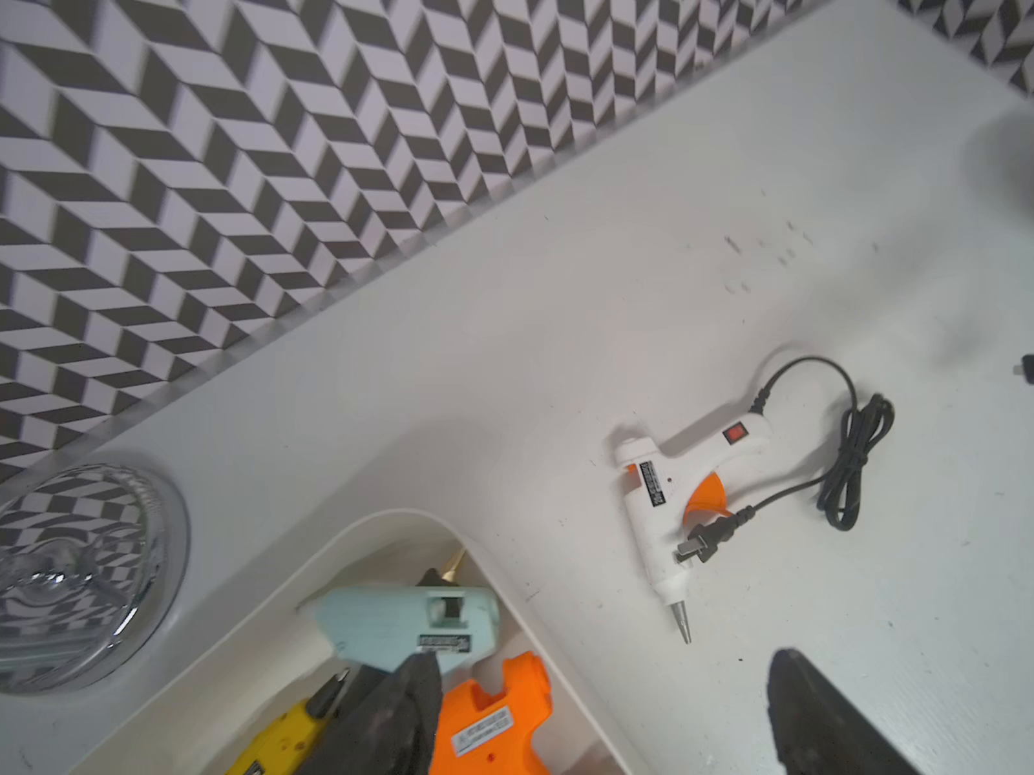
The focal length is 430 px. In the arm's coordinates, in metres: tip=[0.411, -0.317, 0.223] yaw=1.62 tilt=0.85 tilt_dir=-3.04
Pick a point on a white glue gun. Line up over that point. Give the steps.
White glue gun: pixel (680, 485)
Going straight down, the gripper lands at: (586, 606)
Offset right in the image ≈ 0.067 m
Offset up in the image ≈ 0.072 m
Image right, in the arm's axes = (cos(yaw), sin(yaw)) = (cos(1.62), sin(1.62)) = (-0.049, 0.999)
Image up, in the arm's axes = (-sin(yaw), cos(yaw)) = (-0.999, -0.049)
Move = offset right · image right + offset up · image up = 0.067 · (-0.049, 0.999) + 0.072 · (-0.999, -0.049) = (-0.075, 0.063) m
Target = tip + move = (0.411, -0.317) + (-0.075, 0.063) = (0.336, -0.254) m
Length of the move = √((-0.075)² + 0.063²) = 0.098 m
Already lined up (within 0.02 m)? 0.098 ≥ 0.02, so no
